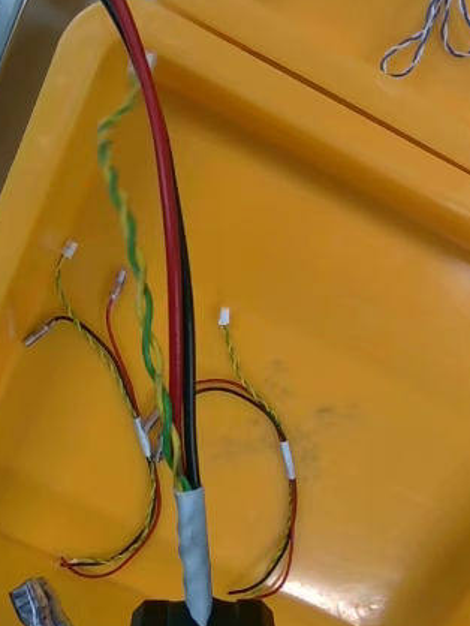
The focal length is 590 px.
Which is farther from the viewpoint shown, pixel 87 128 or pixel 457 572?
pixel 457 572

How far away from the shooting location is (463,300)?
313 millimetres

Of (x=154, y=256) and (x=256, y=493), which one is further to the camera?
(x=256, y=493)

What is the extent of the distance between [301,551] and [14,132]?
0.280m

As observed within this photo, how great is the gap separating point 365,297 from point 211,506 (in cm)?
14.7

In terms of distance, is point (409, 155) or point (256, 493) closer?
point (409, 155)

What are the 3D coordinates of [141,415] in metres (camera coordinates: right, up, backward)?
(-0.051, -0.056, -0.321)

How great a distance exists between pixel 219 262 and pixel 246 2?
0.123 m

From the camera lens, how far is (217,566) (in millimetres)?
347

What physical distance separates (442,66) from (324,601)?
0.994 feet

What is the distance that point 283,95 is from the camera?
224mm

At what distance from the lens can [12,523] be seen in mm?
336

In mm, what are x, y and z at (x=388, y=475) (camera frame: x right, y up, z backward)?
(87, -92, -336)

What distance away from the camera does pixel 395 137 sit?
0.229 metres

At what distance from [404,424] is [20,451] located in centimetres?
21.5

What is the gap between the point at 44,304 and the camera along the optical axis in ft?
0.996

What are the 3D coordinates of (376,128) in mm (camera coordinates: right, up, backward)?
(53, 70, -228)

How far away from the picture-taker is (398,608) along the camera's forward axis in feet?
1.180

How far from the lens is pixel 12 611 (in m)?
0.298

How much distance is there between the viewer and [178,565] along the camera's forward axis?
34.6cm

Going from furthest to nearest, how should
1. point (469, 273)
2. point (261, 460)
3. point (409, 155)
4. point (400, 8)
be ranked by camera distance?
1. point (261, 460)
2. point (469, 273)
3. point (400, 8)
4. point (409, 155)

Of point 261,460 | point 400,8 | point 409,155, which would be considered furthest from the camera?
point 261,460

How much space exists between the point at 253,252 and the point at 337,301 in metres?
0.051
